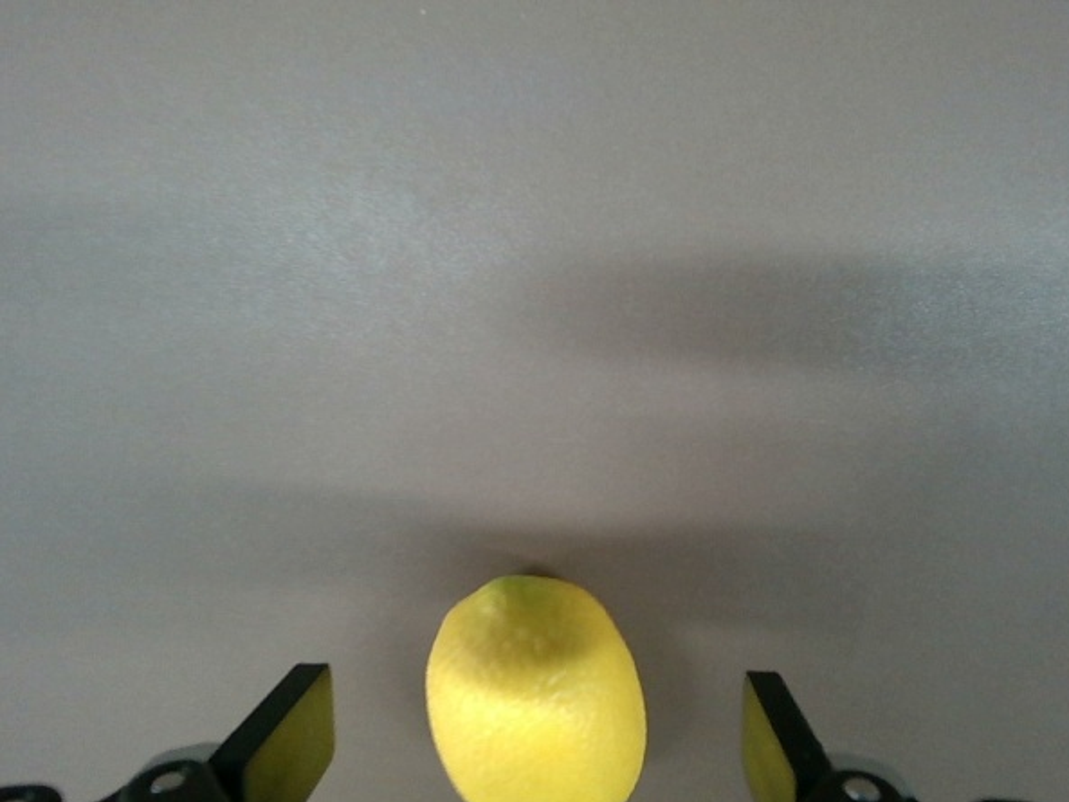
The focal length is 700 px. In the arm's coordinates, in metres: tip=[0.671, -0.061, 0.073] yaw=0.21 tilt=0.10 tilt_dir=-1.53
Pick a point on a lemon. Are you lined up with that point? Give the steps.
Lemon: at (538, 709)
Spot straight below the gripper: (545, 656)
Error right in the picture ≈ -0.002 m
Error up in the picture ≈ -0.012 m
Picture right, in the arm's axes = (cos(yaw), sin(yaw)) = (cos(0.21), sin(0.21)) = (0.978, 0.208)
Picture up, in the arm's axes = (-sin(yaw), cos(yaw)) = (-0.208, 0.978)
Move = error right * picture right + error up * picture up = -0.002 * (0.978, 0.208) + (-0.012) * (-0.208, 0.978) = (0.001, -0.012) m
Goal = tip + move = (0.671, -0.061) + (0.001, -0.012) = (0.672, -0.073) m
Distance to move = sqrt(0.001^2 + (-0.012)^2) = 0.012 m
Lined up (within 0.02 m)? 0.012 < 0.02, so yes
